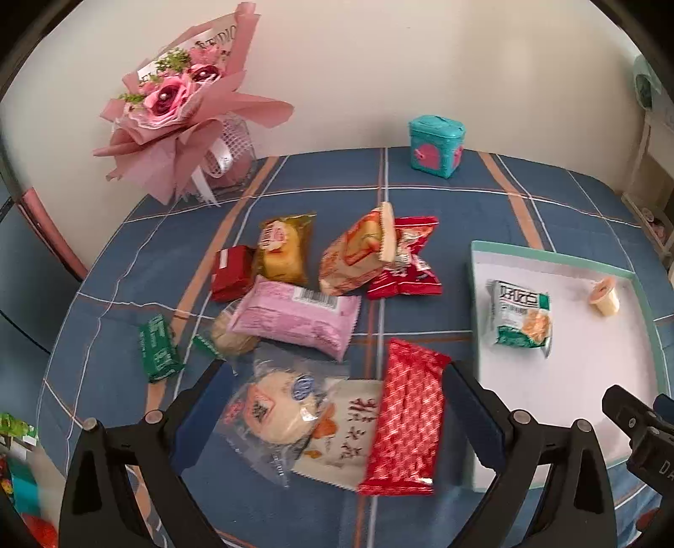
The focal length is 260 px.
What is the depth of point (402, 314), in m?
0.23
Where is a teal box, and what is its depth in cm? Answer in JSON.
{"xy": [436, 138], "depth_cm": 30.8}
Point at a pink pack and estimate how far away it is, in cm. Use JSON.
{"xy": [277, 311], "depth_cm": 20.5}
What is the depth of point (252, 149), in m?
0.44
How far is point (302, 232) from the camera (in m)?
0.29
